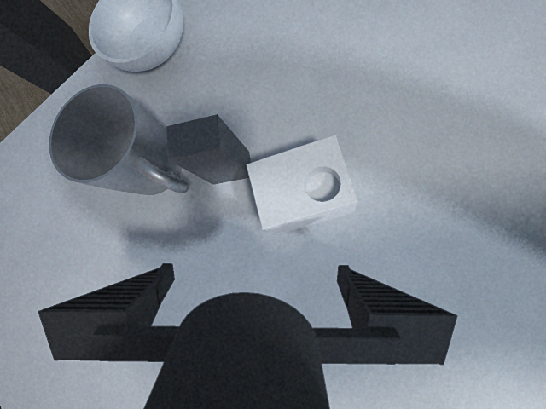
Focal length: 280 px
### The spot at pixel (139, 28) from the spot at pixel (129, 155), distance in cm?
around 19.6 centimetres

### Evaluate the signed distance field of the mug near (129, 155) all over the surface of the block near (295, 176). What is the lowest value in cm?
around 5.7 centimetres

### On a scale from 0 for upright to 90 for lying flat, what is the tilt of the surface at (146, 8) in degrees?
around 46°

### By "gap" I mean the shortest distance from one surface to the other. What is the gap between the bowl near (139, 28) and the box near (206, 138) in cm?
around 10.8 centimetres

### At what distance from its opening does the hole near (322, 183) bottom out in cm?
around 1.4 centimetres

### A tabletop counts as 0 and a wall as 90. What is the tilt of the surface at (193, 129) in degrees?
around 0°

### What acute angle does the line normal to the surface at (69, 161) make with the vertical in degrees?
around 87°

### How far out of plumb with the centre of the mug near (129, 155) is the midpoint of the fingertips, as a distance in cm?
around 16.2 centimetres

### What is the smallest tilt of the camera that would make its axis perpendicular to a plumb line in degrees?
around 74°

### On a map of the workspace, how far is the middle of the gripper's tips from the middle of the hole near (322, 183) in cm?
around 6.8 centimetres

